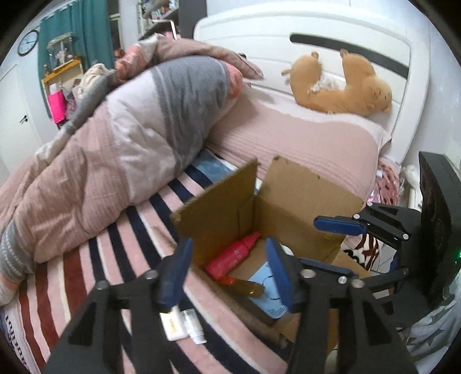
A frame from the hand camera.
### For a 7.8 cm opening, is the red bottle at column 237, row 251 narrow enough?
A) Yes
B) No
A)

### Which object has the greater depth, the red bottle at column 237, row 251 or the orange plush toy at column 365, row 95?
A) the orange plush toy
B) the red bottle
A)

